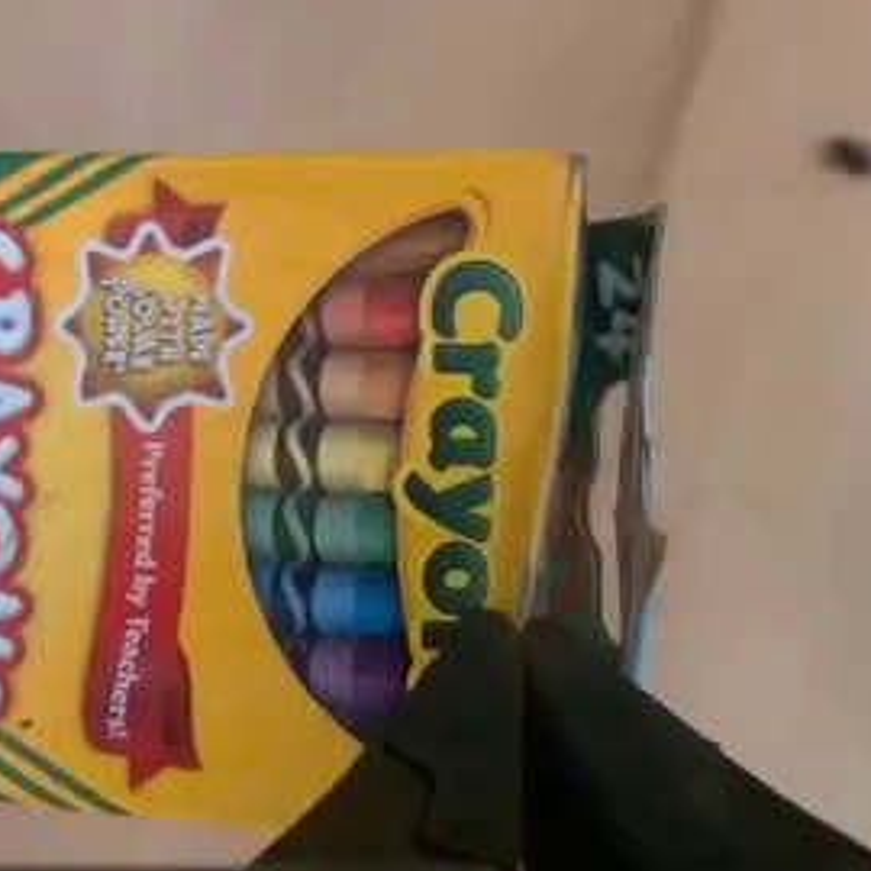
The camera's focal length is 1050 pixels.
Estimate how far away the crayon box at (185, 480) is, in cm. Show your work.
Physical size ≈ 6.9 cm
Edge pixels: (171, 813), (200, 159)
Apparent size = sqrt((200 - 171)^2 + (813 - 159)^2) = 655 px
Depth = focal length * physical size / apparent size = 1050 * 6.9 / 655 = 11.1 cm
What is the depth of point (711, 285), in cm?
18.0
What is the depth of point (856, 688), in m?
0.189
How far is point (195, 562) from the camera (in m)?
0.109
